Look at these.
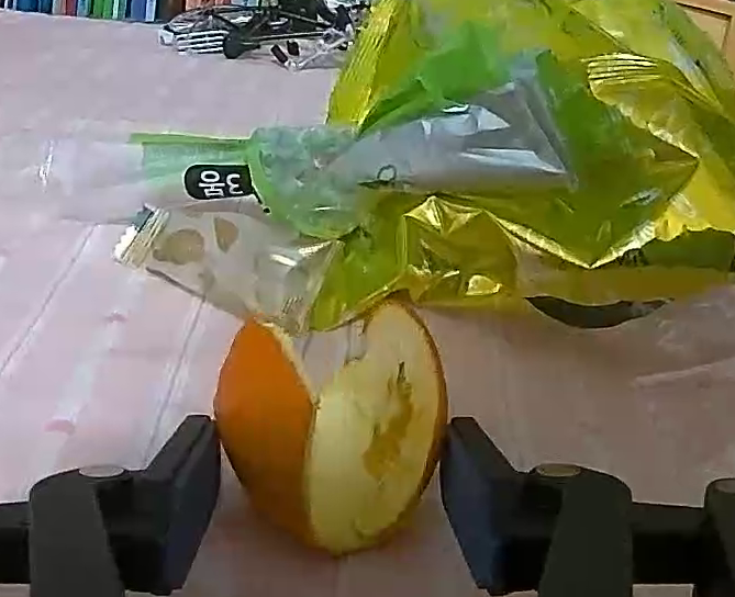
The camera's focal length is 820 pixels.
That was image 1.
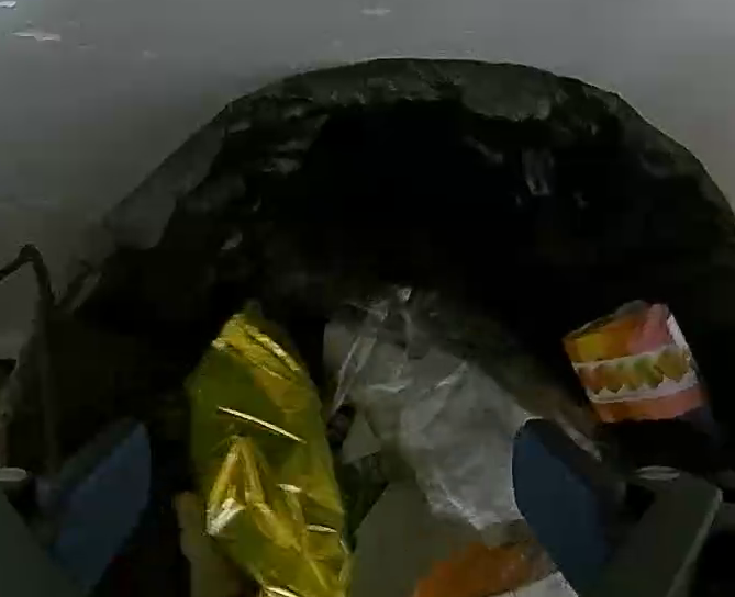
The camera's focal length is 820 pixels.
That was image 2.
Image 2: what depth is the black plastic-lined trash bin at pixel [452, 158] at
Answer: ~0.321 meters.
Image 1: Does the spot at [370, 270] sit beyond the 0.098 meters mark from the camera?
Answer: Yes.
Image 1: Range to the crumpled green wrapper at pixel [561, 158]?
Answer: ~0.198 meters.
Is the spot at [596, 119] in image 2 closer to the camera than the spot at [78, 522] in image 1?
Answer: No.
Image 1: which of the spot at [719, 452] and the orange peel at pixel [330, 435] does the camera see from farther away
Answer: The spot at [719, 452].
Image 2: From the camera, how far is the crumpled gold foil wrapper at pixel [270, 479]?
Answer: ~0.290 meters.
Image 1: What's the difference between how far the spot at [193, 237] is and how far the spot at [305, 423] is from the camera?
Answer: ~0.097 meters.
